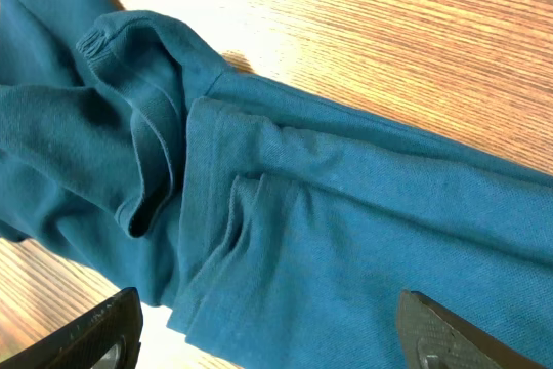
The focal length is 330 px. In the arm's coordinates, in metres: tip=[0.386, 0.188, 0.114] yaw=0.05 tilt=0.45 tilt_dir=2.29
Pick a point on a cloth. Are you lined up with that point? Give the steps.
Cloth: at (251, 200)
Going straight down, the gripper lands at: (327, 232)
Error right in the picture ~ -0.043 m
Error up in the picture ~ 0.017 m
Picture right, in the arm's axes = (cos(yaw), sin(yaw)) = (cos(0.05), sin(0.05)) = (0.999, 0.050)
Picture up, in the arm's axes = (-sin(yaw), cos(yaw)) = (-0.050, 0.999)
Move = error right * picture right + error up * picture up = -0.043 * (0.999, 0.050) + 0.017 * (-0.050, 0.999) = (-0.044, 0.015) m
Goal = tip + move = (0.386, 0.188) + (-0.044, 0.015) = (0.342, 0.203) m
Distance to move = sqrt((-0.044)**2 + 0.015**2) = 0.046 m
Lined up (within 0.02 m)? 0.046 >= 0.02, so no
